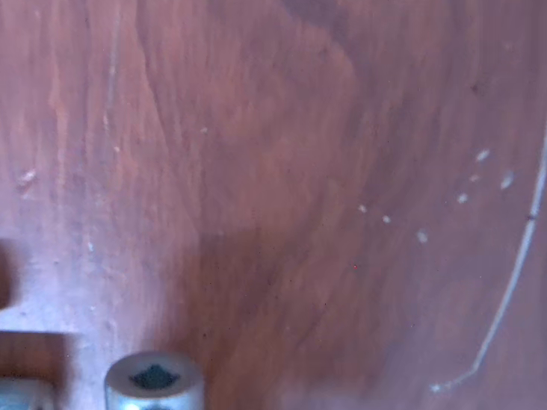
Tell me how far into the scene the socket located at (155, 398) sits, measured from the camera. Around 7.4cm.
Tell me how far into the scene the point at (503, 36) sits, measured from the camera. Around 8.9cm.
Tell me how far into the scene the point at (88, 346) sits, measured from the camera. Around 9.9cm.
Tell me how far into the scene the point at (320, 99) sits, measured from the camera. Around 9.0cm.
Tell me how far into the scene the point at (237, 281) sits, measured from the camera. Around 9.7cm.
